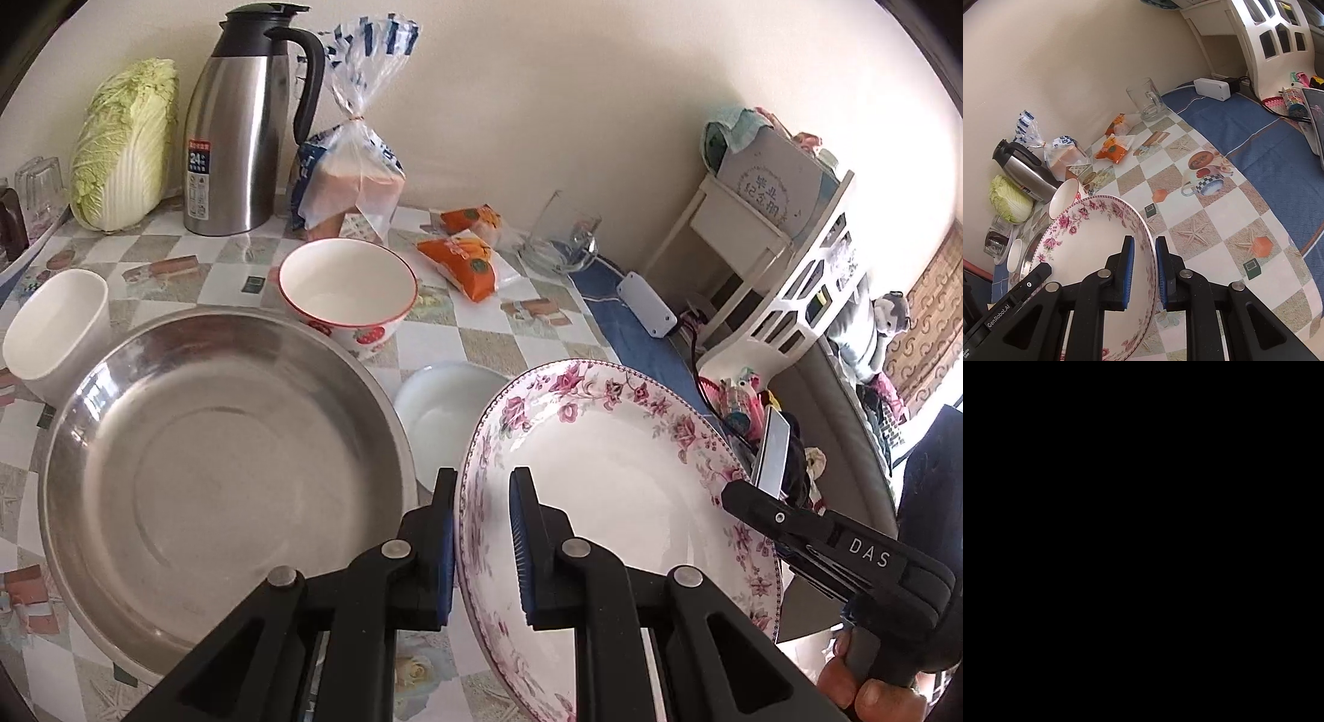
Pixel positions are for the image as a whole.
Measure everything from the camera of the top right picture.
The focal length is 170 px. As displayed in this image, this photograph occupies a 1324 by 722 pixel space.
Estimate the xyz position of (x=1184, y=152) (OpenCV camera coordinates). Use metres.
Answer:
(0.084, -0.060, 0.343)

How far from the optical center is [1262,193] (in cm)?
21.2

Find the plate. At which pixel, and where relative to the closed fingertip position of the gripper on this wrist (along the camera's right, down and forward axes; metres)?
(1090, 250), offset (-0.058, 0.025, 0.039)

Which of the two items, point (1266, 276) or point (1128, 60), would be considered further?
point (1128, 60)

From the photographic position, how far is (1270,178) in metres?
0.217

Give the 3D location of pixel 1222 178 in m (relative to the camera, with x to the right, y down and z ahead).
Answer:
(0.132, -0.005, 0.264)

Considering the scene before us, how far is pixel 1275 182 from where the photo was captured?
0.209m

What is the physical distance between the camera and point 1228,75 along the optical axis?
511mm

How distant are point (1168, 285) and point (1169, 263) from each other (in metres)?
0.014

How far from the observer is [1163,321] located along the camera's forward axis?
6.66 inches

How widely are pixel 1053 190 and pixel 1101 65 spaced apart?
45.1cm

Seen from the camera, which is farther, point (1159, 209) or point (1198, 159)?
point (1198, 159)

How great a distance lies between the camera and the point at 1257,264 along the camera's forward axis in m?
0.162

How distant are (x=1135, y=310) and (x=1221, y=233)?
161mm

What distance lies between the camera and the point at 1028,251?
0.333m

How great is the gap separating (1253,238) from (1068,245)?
23.8cm

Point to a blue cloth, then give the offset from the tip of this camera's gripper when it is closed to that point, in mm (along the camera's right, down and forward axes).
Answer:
(1278, 155), offset (235, -97, 102)

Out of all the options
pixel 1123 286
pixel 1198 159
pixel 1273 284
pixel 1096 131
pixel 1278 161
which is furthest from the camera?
pixel 1096 131

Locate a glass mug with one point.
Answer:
[1146,100]

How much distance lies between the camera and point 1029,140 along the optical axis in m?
0.410
